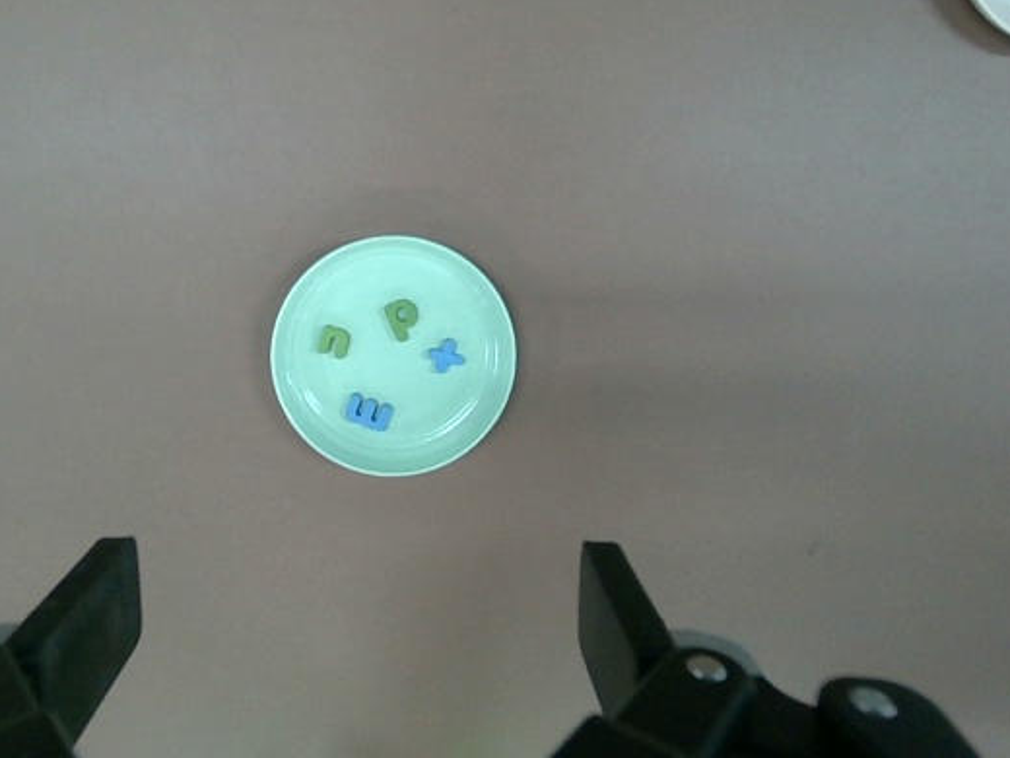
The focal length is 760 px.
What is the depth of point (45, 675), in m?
0.114
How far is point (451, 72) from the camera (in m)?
0.610
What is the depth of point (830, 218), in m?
0.634
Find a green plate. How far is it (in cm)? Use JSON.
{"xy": [393, 344], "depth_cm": 63.4}
